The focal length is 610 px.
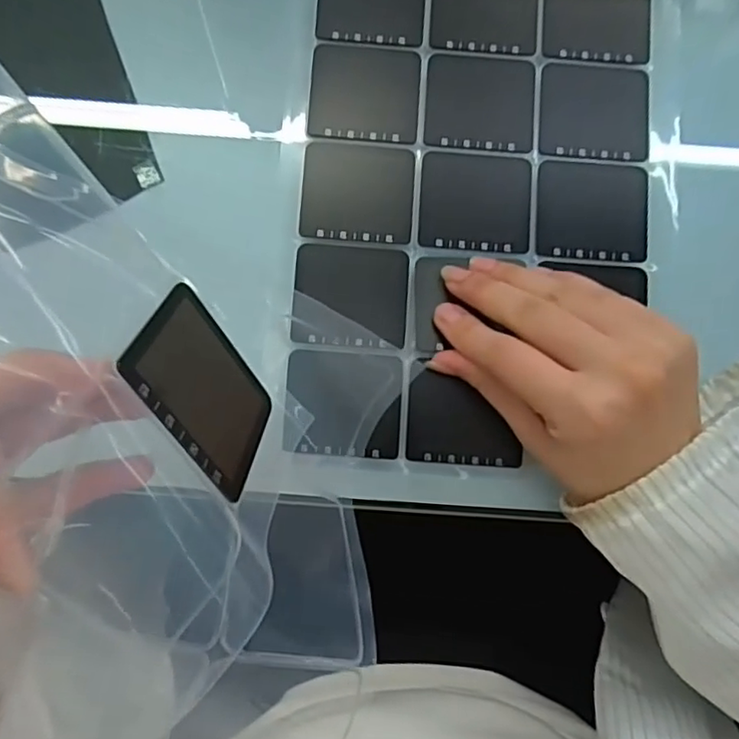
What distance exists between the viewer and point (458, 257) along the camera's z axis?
301 mm

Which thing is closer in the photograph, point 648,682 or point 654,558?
point 654,558

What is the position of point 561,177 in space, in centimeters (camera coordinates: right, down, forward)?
(9.7, -9.7, 31.0)

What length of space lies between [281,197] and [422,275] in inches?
3.17

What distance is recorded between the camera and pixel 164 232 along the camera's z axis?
0.983 feet

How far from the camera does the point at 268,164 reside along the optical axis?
0.993ft

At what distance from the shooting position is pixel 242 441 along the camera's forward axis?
195 mm

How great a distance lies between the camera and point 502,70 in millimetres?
314

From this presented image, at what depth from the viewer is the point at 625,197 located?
12.27 inches

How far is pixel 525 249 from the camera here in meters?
0.306

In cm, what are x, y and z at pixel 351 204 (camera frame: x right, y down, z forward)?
(-0.9, -8.2, 30.2)

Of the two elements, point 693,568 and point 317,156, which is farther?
point 317,156

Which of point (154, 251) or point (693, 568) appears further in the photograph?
point (154, 251)

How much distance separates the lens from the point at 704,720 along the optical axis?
11.69 inches

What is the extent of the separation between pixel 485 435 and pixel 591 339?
0.249 ft

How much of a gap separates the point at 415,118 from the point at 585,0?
111 mm

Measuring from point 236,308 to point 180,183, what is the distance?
7.3cm

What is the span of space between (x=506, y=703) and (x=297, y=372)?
8.81 inches

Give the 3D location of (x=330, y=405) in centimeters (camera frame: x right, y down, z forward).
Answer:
(-1.9, 1.7, 29.2)

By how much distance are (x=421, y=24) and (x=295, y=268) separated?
145 millimetres

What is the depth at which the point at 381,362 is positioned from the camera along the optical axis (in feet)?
0.968
